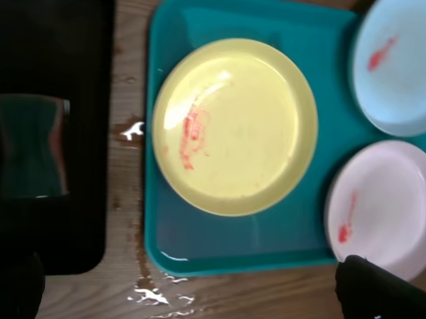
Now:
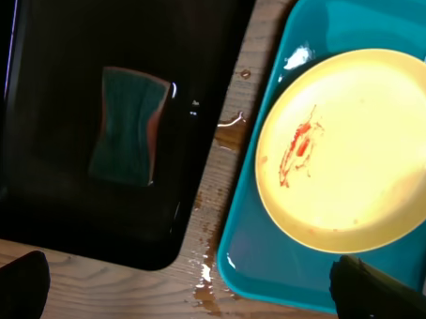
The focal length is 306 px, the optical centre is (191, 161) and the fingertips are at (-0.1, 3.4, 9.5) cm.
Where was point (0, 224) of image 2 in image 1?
out of view
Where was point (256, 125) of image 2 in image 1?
[148, 120]
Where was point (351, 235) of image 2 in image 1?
[256, 197]
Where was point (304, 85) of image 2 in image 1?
[180, 79]
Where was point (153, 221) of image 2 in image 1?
[76, 228]
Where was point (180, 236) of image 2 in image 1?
[104, 235]
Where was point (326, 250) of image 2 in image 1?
[239, 214]
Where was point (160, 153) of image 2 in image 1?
[69, 164]
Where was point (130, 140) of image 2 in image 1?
[34, 157]
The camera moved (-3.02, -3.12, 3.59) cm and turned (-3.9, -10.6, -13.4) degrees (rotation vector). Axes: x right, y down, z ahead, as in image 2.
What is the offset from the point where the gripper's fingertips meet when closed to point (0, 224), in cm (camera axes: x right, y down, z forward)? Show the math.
In image 1: out of view, so can't triangulate
Depth ≈ 27.2 cm
Right of the camera ≈ -17.2 cm
Down from the camera ≈ 5.7 cm
Offset = (right, down, depth) − fingertips = (-17.2, 5.7, 27.2) − (-0.1, 3.4, 9.5) = (-17.1, 2.3, 17.7) cm
Is that point where the fingertips would close? no
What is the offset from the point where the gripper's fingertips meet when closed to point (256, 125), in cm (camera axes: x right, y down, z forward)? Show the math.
In image 1: (148, 120)
Lens distortion: small
Without the rotation = (148, 120) rotated by (3.9, 10.6, 13.4) degrees = (217, 97)
Shift in x = 217 − 256 = -39 px
Pixels from centre = 217 − 191 = 26 px
Depth = (focal length × move right − pixels from centre × move ahead) / shift = (306 × (-3.02) − 26 × 3.59) / (-39) = (-924.12 − 93.34) / (-39) = -1017.46 / (-39) = 26.1 cm
Right of the camera = (x − centre x) × depth / focal length = (256 − 191) × 26.1 / 306 = 5.5 cm
Down from the camera = (y − centre y) × depth / focal length = (125 − 161) × 26.1 / 306 = -3.1 cm
Offset = (right, down, depth) − fingertips = (5.5, -3.1, 26.1) − (-0.1, 3.4, 9.5) = (5.6, -6.5, 16.6) cm
Is that point where the fingertips would close? no
